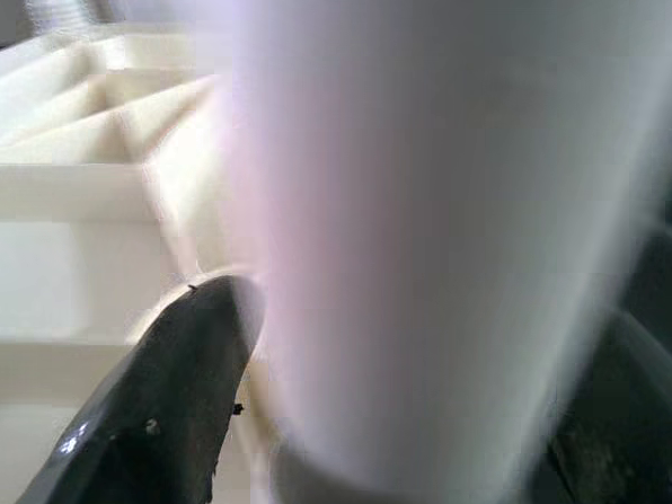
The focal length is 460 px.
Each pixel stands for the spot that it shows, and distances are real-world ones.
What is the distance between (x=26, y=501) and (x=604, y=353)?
0.255ft

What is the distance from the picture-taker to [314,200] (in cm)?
5.6

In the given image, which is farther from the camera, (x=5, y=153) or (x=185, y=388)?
(x=5, y=153)

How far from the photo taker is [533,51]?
4.2 cm

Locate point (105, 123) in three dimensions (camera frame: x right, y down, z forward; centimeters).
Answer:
(-13.0, -7.2, 25.5)

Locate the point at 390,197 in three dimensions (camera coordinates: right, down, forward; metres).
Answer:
(0.006, -0.006, 0.051)

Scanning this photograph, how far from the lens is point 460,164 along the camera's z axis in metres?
0.047

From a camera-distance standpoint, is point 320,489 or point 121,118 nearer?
point 320,489

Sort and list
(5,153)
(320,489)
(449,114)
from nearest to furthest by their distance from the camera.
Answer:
(449,114) → (320,489) → (5,153)

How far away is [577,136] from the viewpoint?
4.8 cm

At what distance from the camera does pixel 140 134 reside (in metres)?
0.259

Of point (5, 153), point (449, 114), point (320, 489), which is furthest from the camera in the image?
point (5, 153)

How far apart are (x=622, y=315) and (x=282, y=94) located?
0.057 meters

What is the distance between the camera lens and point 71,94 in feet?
1.046

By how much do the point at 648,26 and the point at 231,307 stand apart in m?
0.070

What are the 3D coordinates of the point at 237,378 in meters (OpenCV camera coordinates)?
(-0.018, 0.023, 0.082)

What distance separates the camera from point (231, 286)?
83 millimetres

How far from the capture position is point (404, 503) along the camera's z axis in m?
0.063

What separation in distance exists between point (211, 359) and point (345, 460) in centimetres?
2.6

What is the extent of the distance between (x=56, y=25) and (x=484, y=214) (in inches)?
20.39

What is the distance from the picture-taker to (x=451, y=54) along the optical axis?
4.2 cm
